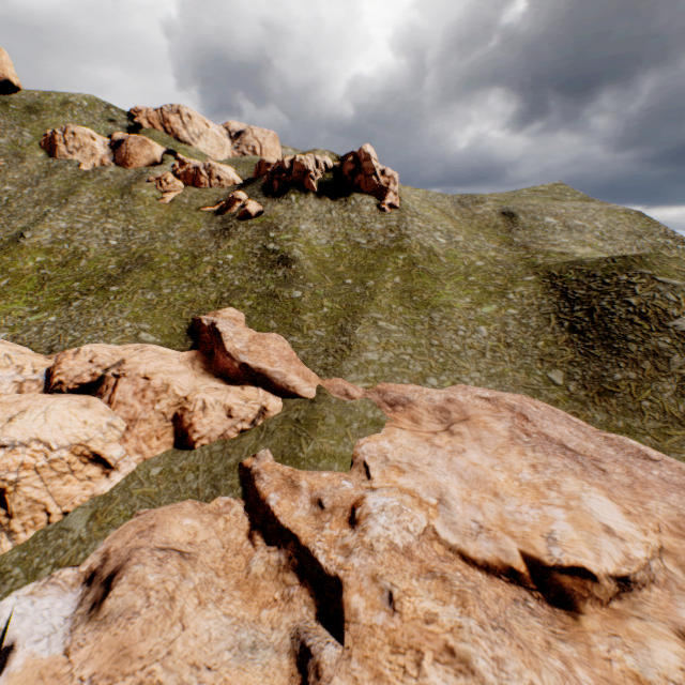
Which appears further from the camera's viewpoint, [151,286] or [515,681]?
[151,286]

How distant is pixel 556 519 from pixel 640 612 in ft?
13.5

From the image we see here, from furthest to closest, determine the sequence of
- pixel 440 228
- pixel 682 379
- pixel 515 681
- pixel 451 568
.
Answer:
pixel 440 228 > pixel 682 379 > pixel 451 568 > pixel 515 681

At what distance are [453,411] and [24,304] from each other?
49.9m

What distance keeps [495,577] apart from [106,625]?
616 inches

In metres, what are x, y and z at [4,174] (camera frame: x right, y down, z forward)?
(-63.04, -31.27, 63.94)

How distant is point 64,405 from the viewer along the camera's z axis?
80.9 feet

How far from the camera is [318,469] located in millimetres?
21828

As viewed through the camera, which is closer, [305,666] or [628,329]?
[305,666]

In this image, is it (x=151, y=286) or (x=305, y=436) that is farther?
(x=151, y=286)

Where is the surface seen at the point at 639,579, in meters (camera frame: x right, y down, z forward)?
(13.30, 10.62, 15.34)

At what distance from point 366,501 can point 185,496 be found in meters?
12.4

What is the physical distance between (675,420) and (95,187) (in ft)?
283

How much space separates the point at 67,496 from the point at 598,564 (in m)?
30.0

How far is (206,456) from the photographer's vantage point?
2447 centimetres

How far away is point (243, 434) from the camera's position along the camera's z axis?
25.7 meters

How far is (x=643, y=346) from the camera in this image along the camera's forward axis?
27.7 meters

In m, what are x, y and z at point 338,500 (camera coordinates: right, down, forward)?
(-0.20, 8.51, 18.45)

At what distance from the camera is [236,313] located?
3819cm

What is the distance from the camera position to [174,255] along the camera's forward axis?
49.0 metres

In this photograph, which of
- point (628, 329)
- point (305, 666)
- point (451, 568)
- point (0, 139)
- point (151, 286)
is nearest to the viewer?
point (305, 666)

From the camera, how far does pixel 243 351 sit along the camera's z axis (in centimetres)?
3084

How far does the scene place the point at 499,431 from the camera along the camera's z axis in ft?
75.1
